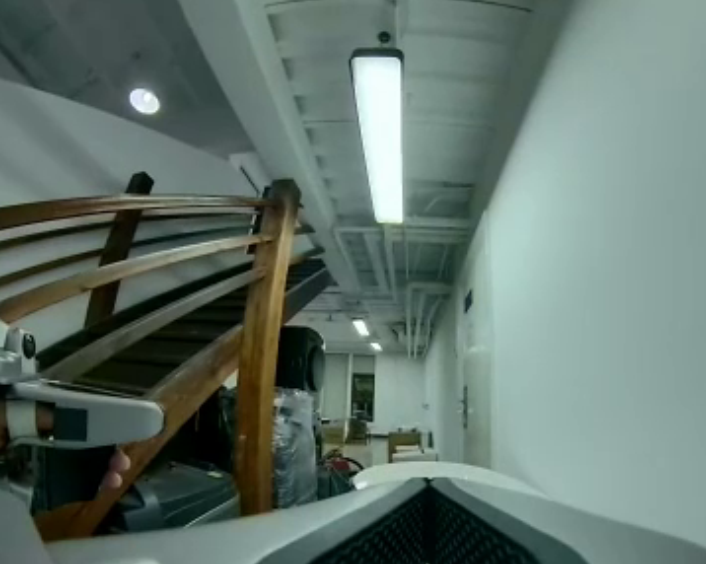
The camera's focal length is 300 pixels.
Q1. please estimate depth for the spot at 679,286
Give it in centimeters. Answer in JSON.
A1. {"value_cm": 29.0}

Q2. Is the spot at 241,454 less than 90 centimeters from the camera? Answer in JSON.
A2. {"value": false}

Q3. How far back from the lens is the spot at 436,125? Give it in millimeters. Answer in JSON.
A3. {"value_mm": 1596}

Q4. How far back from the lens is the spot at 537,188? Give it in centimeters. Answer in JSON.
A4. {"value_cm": 89.1}

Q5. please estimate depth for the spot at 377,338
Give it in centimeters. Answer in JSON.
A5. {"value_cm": 406.9}

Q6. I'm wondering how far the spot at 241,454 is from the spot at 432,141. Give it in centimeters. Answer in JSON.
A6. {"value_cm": 199.3}

